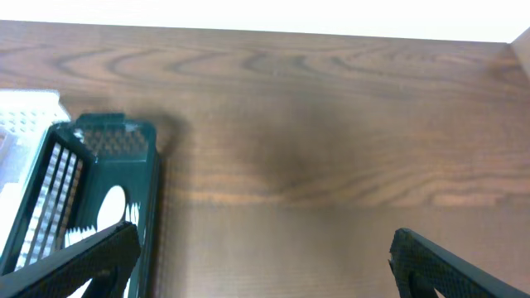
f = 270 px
In the approach direction, what's the distance between the fingertips and the dark basket located at column 98, row 156?
[A] 49 cm [B] 26 cm [C] 172 cm [D] 92 cm
Answer:
[B]
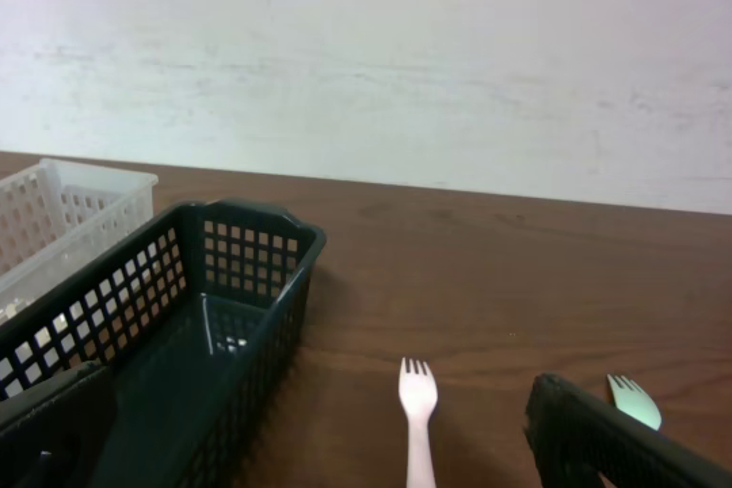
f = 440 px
In the approach direction, what's the distance between the fingertips and the dark basket located at column 195, row 286?
[A] 25 cm [B] 72 cm [C] 43 cm [D] 15 cm
Answer:
[A]
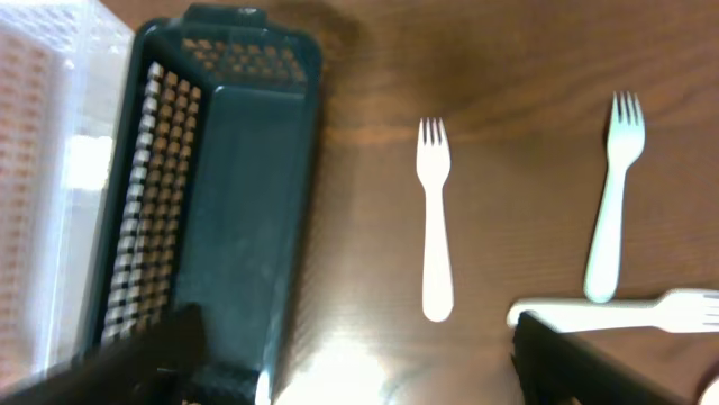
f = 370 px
In the approach direction, what's the distance between the fingertips and the dark basket located at column 200, row 231?
[A] 12 cm [B] 20 cm
Answer:
[B]
